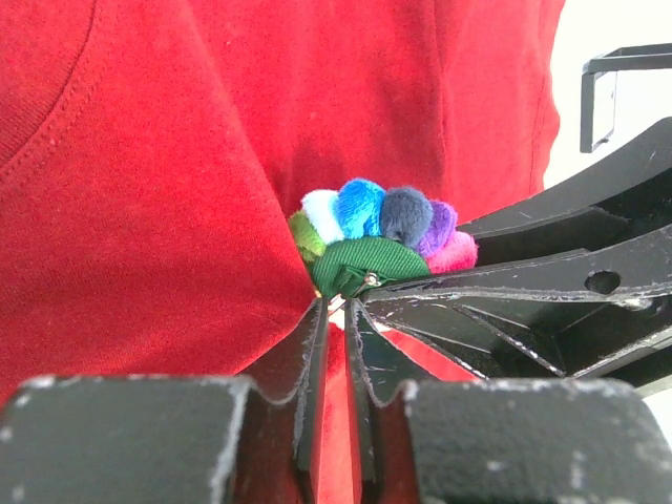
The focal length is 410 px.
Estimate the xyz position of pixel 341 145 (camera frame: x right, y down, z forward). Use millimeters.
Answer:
(1, -45, 166)

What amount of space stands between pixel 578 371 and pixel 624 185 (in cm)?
6.6

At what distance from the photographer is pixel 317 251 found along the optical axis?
0.457 feet

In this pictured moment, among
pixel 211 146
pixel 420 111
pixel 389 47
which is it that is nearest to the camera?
pixel 211 146

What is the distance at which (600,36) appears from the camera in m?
0.35

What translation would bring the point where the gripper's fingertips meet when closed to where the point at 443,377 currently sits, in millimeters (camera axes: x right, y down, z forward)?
(67, 59, 107)

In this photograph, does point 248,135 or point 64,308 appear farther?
point 248,135

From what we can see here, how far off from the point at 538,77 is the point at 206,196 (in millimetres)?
252

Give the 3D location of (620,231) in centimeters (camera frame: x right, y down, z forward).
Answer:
(9.5, -0.8, 13.8)

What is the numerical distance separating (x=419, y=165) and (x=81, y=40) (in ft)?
0.47

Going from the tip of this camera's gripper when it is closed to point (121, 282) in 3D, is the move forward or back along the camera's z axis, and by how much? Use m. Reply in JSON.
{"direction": "back", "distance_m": 0.033}

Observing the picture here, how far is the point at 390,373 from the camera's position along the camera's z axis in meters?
0.08

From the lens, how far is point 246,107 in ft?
0.44

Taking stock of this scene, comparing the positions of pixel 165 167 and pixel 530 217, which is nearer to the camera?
pixel 165 167

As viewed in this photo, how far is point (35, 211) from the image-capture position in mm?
101

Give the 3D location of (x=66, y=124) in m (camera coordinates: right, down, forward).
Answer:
(-0.069, -0.033, 0.103)

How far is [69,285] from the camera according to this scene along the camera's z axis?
0.354 ft

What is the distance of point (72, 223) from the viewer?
0.351 ft

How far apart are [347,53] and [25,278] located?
5.14 inches

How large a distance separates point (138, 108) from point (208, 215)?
1.40 inches

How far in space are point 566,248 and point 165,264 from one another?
136mm

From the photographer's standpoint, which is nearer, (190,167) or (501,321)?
(190,167)

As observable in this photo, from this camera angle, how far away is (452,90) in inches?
8.30

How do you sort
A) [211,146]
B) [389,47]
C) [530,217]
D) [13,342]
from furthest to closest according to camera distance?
[389,47] > [530,217] > [211,146] > [13,342]

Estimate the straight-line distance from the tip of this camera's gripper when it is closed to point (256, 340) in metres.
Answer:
0.03

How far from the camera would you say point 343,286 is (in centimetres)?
14.4

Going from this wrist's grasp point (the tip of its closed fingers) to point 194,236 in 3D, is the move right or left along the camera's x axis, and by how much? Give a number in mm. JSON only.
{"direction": "left", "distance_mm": 43}
